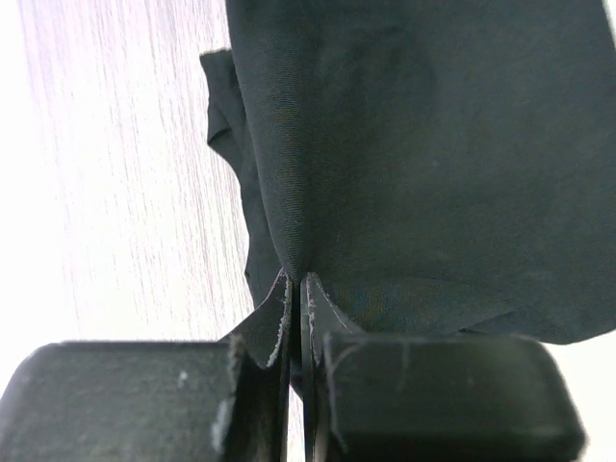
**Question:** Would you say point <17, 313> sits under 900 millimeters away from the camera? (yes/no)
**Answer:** yes

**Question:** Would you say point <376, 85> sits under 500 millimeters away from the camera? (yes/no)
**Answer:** yes

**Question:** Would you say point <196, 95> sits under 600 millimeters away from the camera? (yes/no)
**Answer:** yes

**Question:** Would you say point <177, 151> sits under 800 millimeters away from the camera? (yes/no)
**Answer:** yes

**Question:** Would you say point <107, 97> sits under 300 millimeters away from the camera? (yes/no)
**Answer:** no

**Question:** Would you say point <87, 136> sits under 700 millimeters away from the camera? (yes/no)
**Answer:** yes

